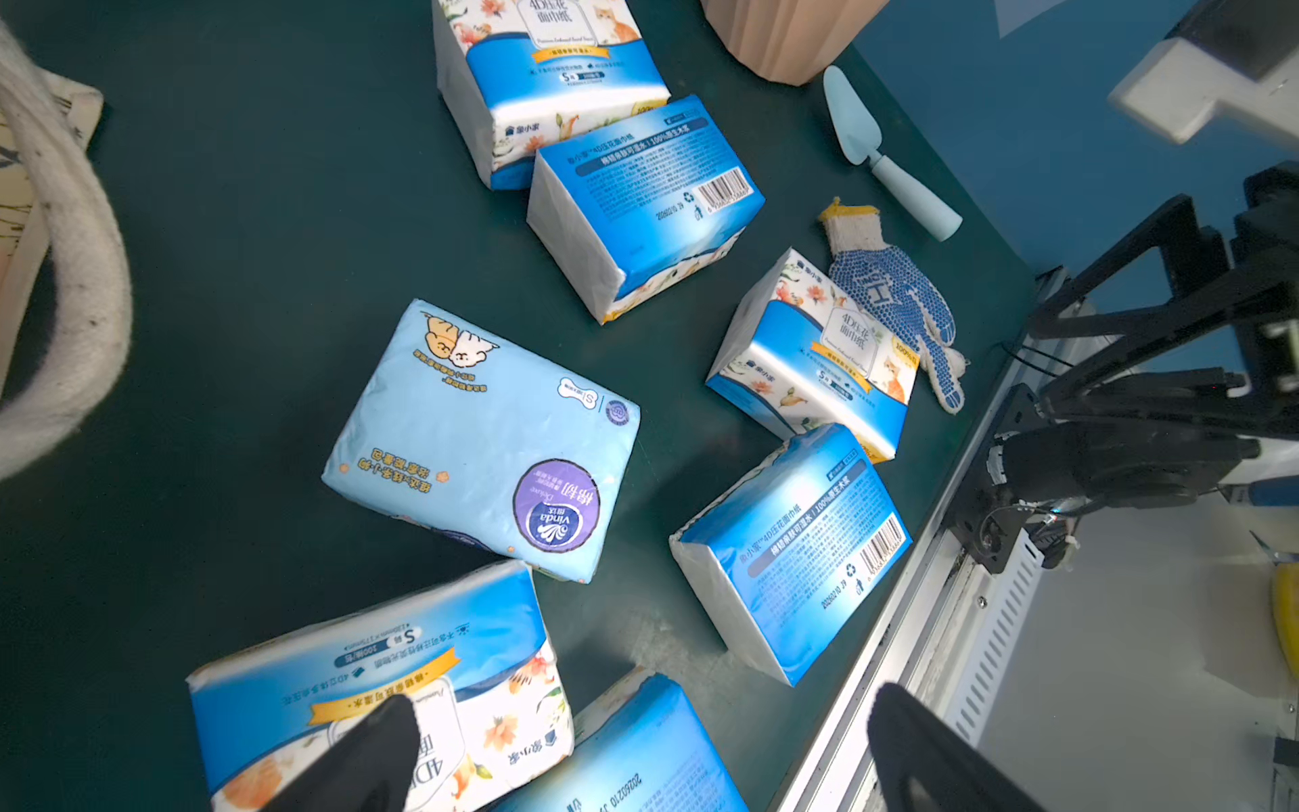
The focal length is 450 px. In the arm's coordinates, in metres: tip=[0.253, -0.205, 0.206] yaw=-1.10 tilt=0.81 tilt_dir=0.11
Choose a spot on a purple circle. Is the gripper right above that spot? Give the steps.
Purple circle: pixel (557, 494)
Spot straight below the gripper: (547, 620)
Offset right in the picture ≈ 0.002 m
Offset up in the picture ≈ 0.055 m
Picture right, in the arm's axes = (cos(yaw), sin(yaw)) = (cos(-1.10), sin(-1.10)) = (0.454, -0.891)
Picture up, in the arm's axes = (-sin(yaw), cos(yaw)) = (0.891, 0.454)
Move = offset right × picture right + offset up × picture up = 0.002 × (0.454, -0.891) + 0.055 × (0.891, 0.454) = (0.050, 0.023) m
New position = tip + move = (0.253, -0.205) + (0.050, 0.023) = (0.303, -0.182) m
Length of the move = √(0.050² + 0.023²) = 0.055 m
Lined up (within 0.02 m)? 0.055 ≥ 0.02, so no
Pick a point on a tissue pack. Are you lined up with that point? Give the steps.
Tissue pack: pixel (647, 198)
Spot straight below the gripper: (547, 620)
Offset right in the picture ≈ 0.049 m
Offset up in the picture ≈ 0.228 m
Picture right, in the arm's axes = (cos(yaw), sin(yaw)) = (cos(-1.10), sin(-1.10)) = (0.454, -0.891)
Picture up, in the arm's axes = (-sin(yaw), cos(yaw)) = (0.891, 0.454)
Move = offset right × picture right + offset up × picture up = 0.049 × (0.454, -0.891) + 0.228 × (0.891, 0.454) = (0.225, 0.060) m
New position = tip + move = (0.253, -0.205) + (0.225, 0.060) = (0.478, -0.145) m
Length of the move = √(0.225² + 0.060²) = 0.233 m
Lined up (within 0.02 m)? 0.233 ≥ 0.02, so no
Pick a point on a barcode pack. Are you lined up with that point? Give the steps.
Barcode pack: pixel (795, 543)
Spot straight below the gripper: (547, 620)
Offset right in the picture ≈ 0.140 m
Offset up in the picture ≈ 0.033 m
Picture right, in the arm's axes = (cos(yaw), sin(yaw)) = (cos(-1.10), sin(-1.10)) = (0.454, -0.891)
Picture up, in the arm's axes = (-sin(yaw), cos(yaw)) = (0.891, 0.454)
Move = offset right × picture right + offset up × picture up = 0.140 × (0.454, -0.891) + 0.033 × (0.891, 0.454) = (0.093, -0.110) m
New position = tip + move = (0.253, -0.205) + (0.093, -0.110) = (0.346, -0.315) m
Length of the move = √(0.093² + (-0.110)²) = 0.144 m
Lined up (within 0.02 m)? 0.144 ≥ 0.02, so no
